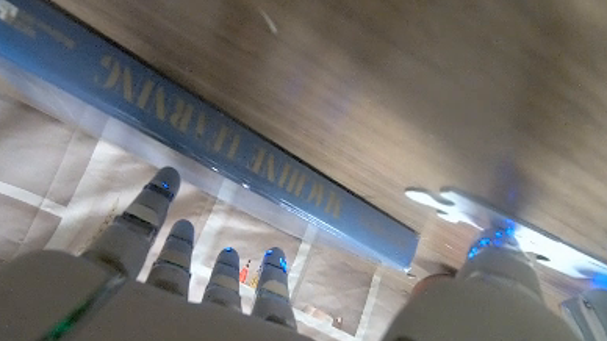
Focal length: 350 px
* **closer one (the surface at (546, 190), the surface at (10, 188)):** surface at (546, 190)
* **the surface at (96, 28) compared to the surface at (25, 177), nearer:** surface at (96, 28)
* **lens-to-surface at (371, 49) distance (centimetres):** 8
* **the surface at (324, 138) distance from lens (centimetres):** 14
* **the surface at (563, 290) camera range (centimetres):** 19
